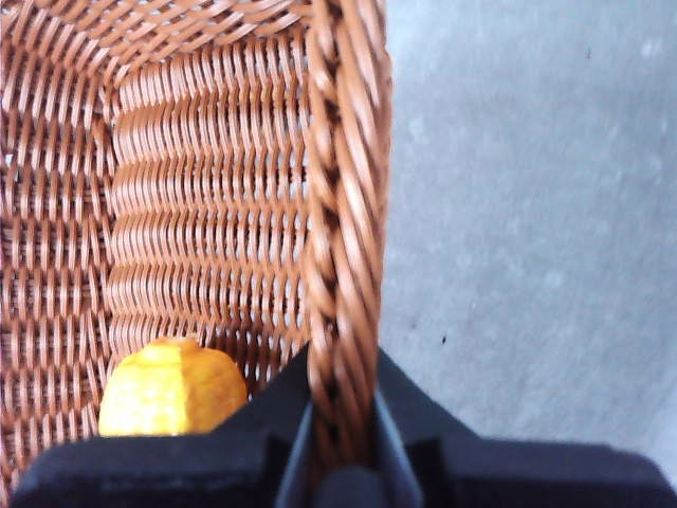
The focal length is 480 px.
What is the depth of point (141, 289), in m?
0.214
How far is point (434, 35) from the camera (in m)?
0.415
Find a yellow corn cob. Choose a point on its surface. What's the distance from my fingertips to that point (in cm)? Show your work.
Where the fingertips would meet: pixel (346, 344), depth ≈ 13.4 cm
Yellow corn cob: pixel (170, 391), depth ≈ 14.5 cm
Ahead = object depth - fingertip depth = 14.5 - 13.4 = 1.1 cm
Right of the fingertips ≈ -5.3 cm
Down from the fingertips ≈ 1.6 cm
Distance = sqrt(ahead^2 + right^2 + down^2) = sqrt(1.1^2 + (-5.3)^2 + 1.6^2) = 5.6 cm
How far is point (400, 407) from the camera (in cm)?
8.9
